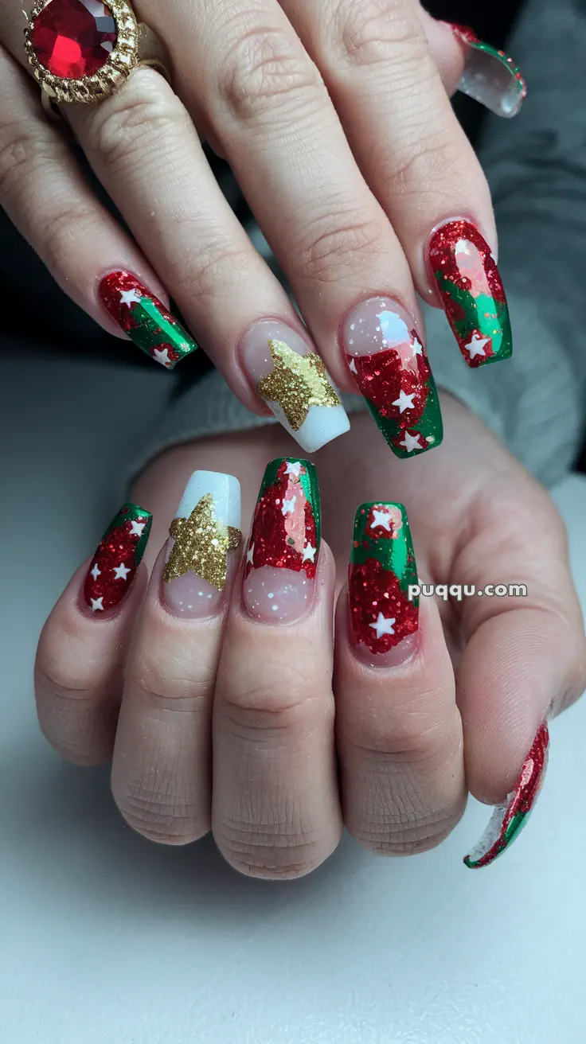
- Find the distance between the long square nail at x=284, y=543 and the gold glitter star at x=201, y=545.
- roughly 1.2 centimeters
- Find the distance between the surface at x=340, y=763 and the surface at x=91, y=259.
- roughly 8.1 centimeters
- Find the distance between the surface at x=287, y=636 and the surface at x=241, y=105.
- roughly 7.5 centimeters
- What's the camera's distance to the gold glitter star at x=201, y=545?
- roughly 17.0 centimeters
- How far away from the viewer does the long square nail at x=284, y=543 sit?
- roughly 16.6 centimeters
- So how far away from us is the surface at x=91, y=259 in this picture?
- roughly 17.9 centimeters
